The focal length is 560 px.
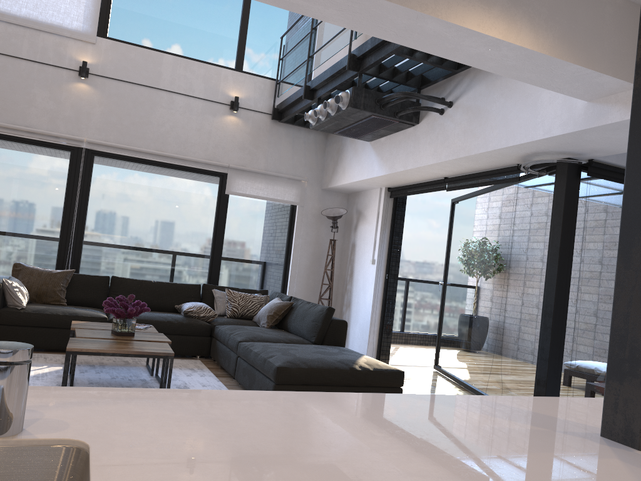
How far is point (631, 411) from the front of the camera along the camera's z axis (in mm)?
1186

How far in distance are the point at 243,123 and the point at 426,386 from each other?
12.4 ft

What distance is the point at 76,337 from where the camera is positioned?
12.4 feet

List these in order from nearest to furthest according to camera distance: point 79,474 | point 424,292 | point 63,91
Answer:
point 79,474 < point 63,91 < point 424,292

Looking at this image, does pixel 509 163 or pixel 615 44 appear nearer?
pixel 615 44

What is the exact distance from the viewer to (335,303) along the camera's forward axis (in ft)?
24.1

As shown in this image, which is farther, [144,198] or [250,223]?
[250,223]

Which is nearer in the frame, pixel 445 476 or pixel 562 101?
pixel 445 476

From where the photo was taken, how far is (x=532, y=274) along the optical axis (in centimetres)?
455

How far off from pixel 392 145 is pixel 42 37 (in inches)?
155

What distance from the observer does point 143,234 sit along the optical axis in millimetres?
6478

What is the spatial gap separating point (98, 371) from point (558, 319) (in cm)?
356

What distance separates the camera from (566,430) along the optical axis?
1266mm

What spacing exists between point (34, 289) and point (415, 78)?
412 cm

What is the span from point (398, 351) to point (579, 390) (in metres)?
3.82

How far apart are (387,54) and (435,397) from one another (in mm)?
3615

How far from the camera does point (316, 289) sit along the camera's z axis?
23.8 feet

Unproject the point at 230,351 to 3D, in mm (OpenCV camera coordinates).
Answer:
(-780, 885, 4819)

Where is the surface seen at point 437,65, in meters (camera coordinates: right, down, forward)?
(0.97, -1.52, 4.60)

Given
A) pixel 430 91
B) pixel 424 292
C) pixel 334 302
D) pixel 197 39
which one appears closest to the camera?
pixel 430 91

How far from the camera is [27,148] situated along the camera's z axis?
6.00 m

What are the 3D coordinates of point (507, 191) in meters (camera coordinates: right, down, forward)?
(1.76, -0.54, 5.20)

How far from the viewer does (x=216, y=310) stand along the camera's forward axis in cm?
602
